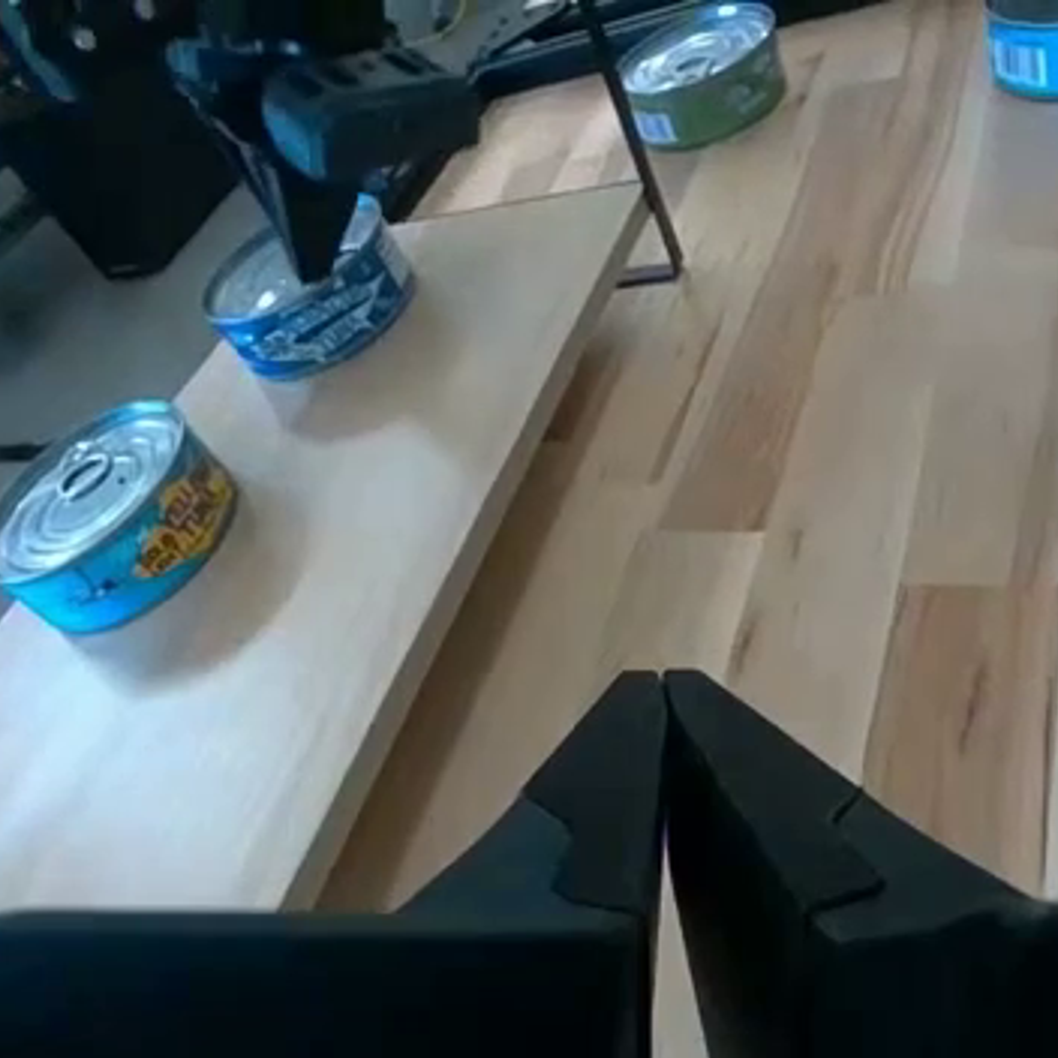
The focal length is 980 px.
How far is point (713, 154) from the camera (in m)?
0.486
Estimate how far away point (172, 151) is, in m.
3.180
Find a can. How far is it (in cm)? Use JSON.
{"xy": [109, 515], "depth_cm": 32.1}
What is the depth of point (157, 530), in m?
0.325
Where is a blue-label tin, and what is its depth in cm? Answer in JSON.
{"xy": [296, 329], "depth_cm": 38.8}
